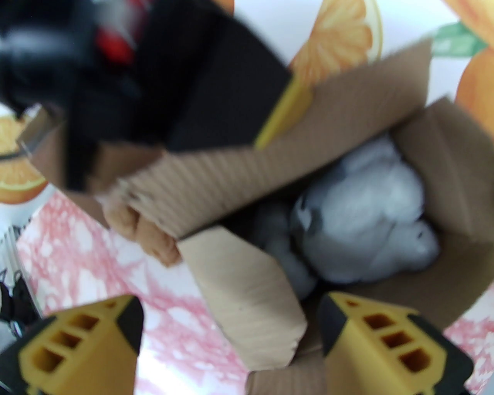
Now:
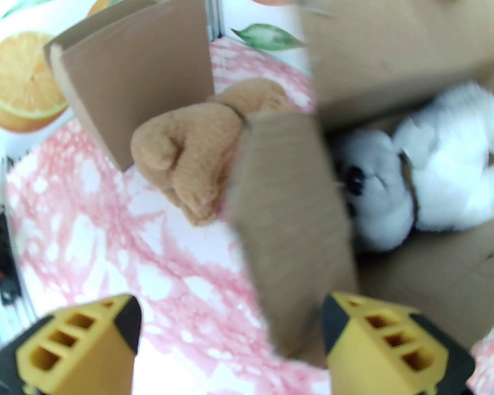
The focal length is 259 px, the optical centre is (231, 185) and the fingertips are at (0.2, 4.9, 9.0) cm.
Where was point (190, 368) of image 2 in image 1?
[184, 379]
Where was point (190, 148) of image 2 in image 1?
[143, 215]
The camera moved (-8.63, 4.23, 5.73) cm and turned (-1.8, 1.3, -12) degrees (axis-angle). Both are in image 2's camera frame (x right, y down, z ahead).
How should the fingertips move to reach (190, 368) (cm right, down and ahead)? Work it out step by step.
Same point in image 1: (184, 379)
Lens distortion: too large to triangulate
Depth ≈ 24.2 cm
Right of the camera ≈ -4.9 cm
Down from the camera ≈ 21.8 cm
From the fingertips = (right, down, depth) - fingertips = (-4.9, 21.8, 24.2) - (0.2, 4.9, 9.0) = (-5.1, 16.9, 15.2) cm
If I closed now, would that point be between the fingertips? no
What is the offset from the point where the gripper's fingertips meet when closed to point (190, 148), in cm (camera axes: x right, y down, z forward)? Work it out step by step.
Same point in image 1: (143, 215)
Lens distortion: too large to triangulate
Depth ≈ 27.4 cm
Right of the camera = (x - centre x) * depth / focal length = (190 - 231) * 27.4 / 259 = -4.3 cm
Down from the camera = (y - centre y) * depth / focal length = (148 - 185) * 27.4 / 259 = -3.9 cm
From the fingertips = (right, down, depth) - fingertips = (-4.3, -3.9, 27.4) - (0.2, 4.9, 9.0) = (-4.5, -8.8, 18.4) cm
If I closed now, would that point be between the fingertips? no
